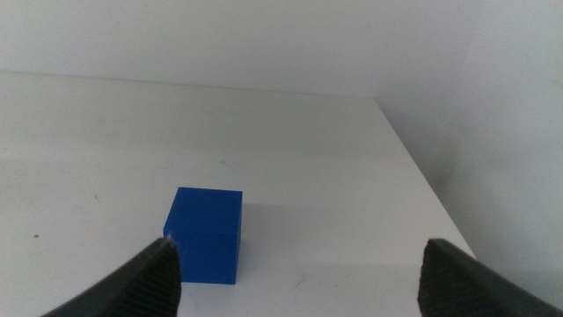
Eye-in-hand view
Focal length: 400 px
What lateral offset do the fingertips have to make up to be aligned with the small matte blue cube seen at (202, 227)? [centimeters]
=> Left: 6.0 cm
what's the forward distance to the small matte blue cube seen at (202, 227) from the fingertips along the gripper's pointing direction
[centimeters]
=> 13.8 cm
